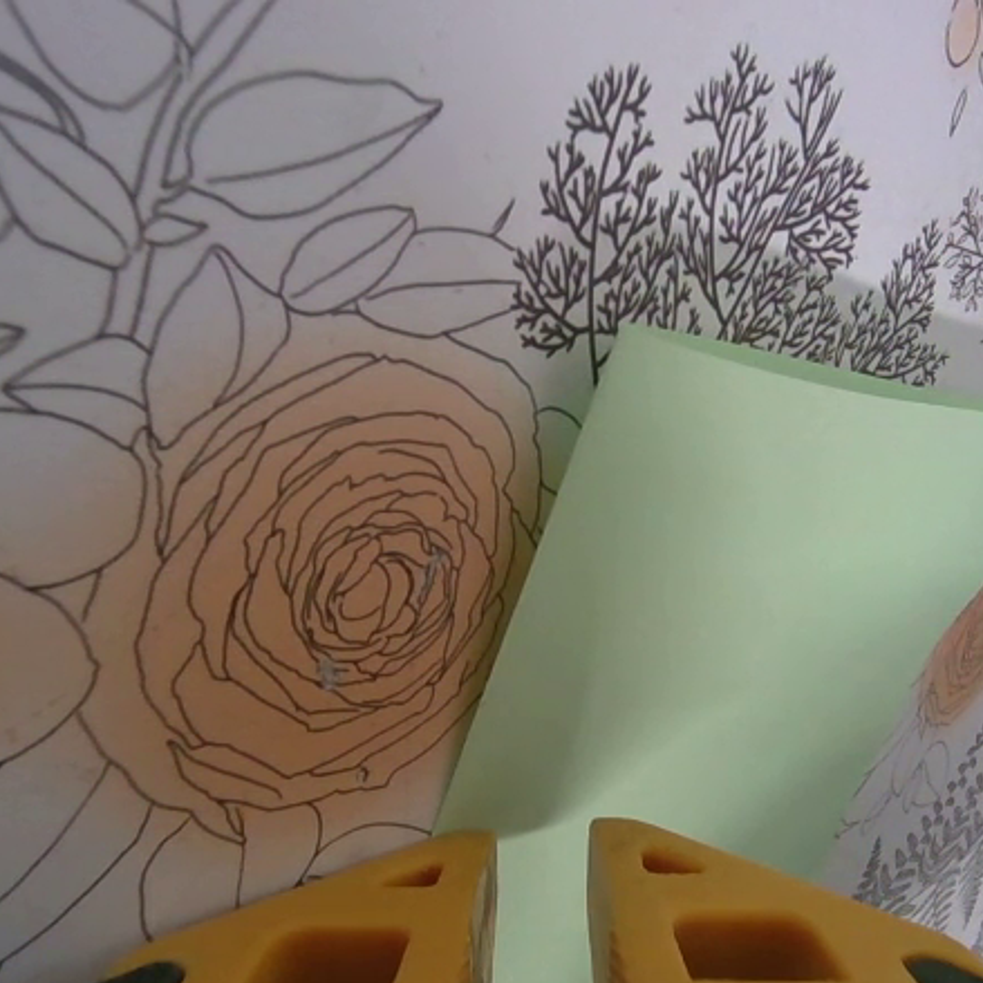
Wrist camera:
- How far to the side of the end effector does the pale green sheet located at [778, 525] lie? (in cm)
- 2.7 cm right
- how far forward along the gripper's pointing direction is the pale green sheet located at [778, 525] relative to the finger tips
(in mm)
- 23 mm
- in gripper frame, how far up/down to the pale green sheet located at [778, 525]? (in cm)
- 3.0 cm up
